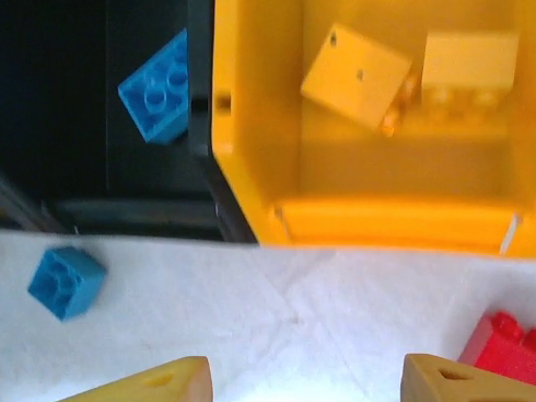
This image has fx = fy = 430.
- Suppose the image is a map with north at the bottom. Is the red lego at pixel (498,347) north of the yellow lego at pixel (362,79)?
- Yes.
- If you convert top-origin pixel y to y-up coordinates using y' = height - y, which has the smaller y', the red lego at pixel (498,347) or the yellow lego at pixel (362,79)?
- The red lego.
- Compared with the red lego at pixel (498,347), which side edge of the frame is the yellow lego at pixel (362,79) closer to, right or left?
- Left.
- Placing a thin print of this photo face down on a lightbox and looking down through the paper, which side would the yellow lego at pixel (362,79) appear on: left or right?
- Left.
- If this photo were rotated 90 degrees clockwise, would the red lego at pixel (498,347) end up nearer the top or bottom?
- Bottom.
